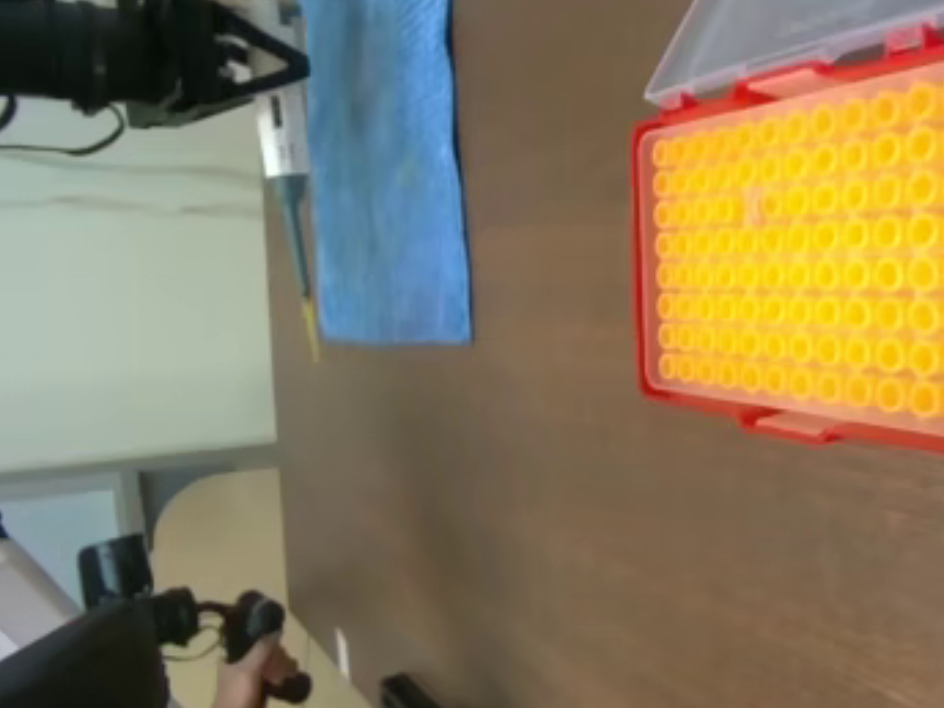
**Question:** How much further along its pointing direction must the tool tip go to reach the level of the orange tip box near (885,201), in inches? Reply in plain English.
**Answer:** The fingertips would come level with the orange tip box near (885,201) after a forward move of 4.7 in.

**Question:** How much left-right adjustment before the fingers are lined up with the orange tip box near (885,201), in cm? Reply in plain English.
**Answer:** In the left-right direction, the orange tip box near (885,201) is displaced from the claw by 6.9 cm to the right.

